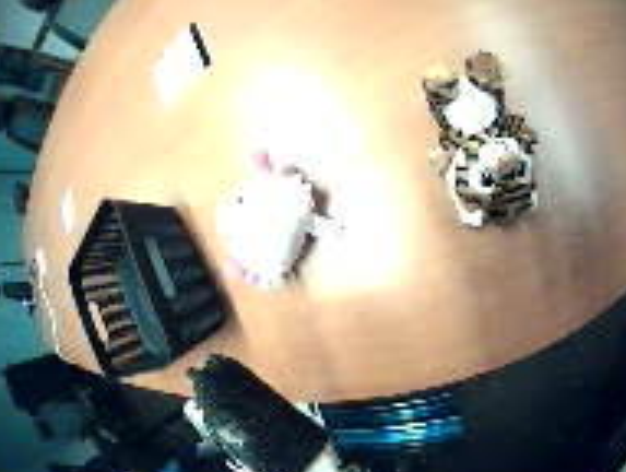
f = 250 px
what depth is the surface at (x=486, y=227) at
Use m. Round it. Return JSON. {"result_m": 0.27}
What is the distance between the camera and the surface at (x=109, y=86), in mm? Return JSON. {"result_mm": 507}
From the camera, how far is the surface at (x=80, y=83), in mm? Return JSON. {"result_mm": 602}
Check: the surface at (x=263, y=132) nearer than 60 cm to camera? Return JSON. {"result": true}
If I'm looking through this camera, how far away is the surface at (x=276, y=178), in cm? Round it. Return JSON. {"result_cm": 28}
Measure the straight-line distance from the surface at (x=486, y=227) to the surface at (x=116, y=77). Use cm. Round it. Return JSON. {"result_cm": 93}
